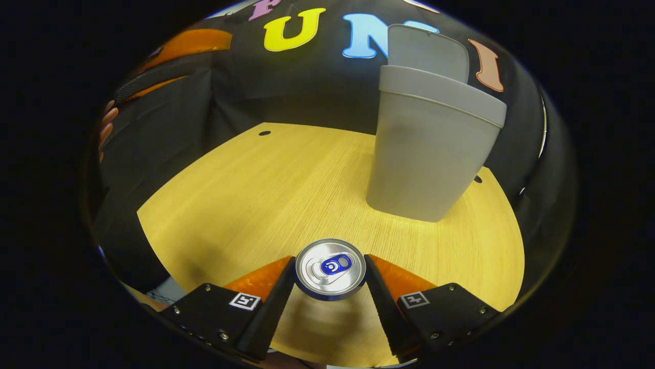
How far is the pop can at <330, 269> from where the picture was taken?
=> The camera is 119 millimeters from the pop can at <330, 269>.
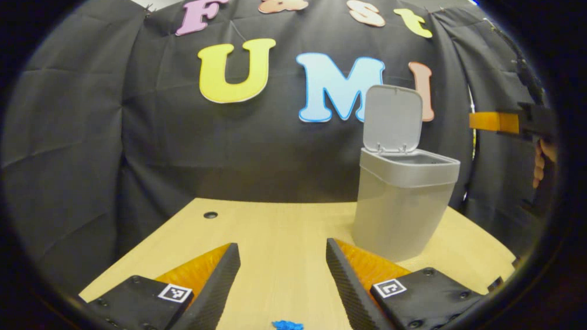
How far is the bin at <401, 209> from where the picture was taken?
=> The camera is 334 millimeters from the bin at <401, 209>.
